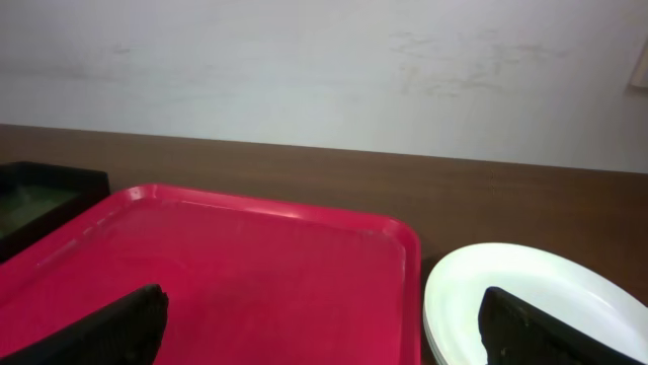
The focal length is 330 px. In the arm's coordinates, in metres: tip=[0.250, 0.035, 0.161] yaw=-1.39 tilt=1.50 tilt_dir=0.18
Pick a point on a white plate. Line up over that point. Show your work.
White plate: at (550, 282)
Going straight down, the gripper lands: below the image
Gap right in the image ≈ 0.219 m
Gap up in the image ≈ 0.163 m
Image right, in the arm's axes = (cos(yaw), sin(yaw)) = (cos(-1.39), sin(-1.39)) = (0.180, -0.984)
Image up, in the arm's axes = (-sin(yaw), cos(yaw)) = (0.984, 0.180)
Move = gap right × image right + gap up × image up = 0.219 × (0.180, -0.984) + 0.163 × (0.984, 0.180) = (0.200, -0.186) m
Goal = tip + move = (0.250, 0.035) + (0.200, -0.186) = (0.450, -0.151) m
Length of the move = √(0.200² + (-0.186)²) = 0.273 m
Lined up already (within 0.02 m)? 0.273 ≥ 0.02, so no
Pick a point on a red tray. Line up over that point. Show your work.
Red tray: at (287, 277)
Going straight down, the gripper lands: below the image
Gap right in the image ≈ -0.037 m
Gap up in the image ≈ 0.184 m
Image right, in the arm's axes = (cos(yaw), sin(yaw)) = (cos(-1.39), sin(-1.39)) = (0.180, -0.984)
Image up, in the arm's axes = (-sin(yaw), cos(yaw)) = (0.984, 0.180)
Move = gap right × image right + gap up × image up = -0.037 × (0.180, -0.984) + 0.184 × (0.984, 0.180) = (0.174, 0.070) m
Goal = tip + move = (0.250, 0.035) + (0.174, 0.070) = (0.424, 0.105) m
Length of the move = √(0.174² + 0.070²) = 0.188 m
Lined up already (within 0.02 m)? 0.188 ≥ 0.02, so no
